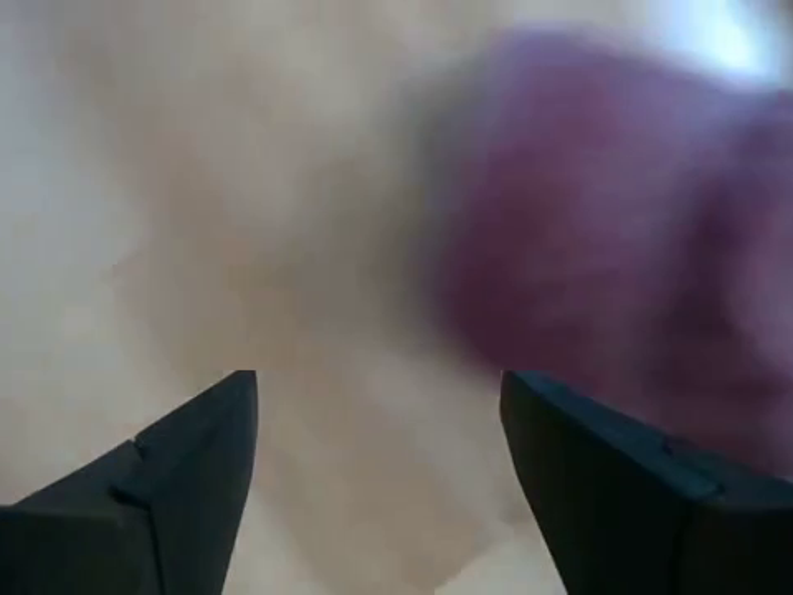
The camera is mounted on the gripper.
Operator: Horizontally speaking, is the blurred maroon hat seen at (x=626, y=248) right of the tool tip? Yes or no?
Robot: Yes
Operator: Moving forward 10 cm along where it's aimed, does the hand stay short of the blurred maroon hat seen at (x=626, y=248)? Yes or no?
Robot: No
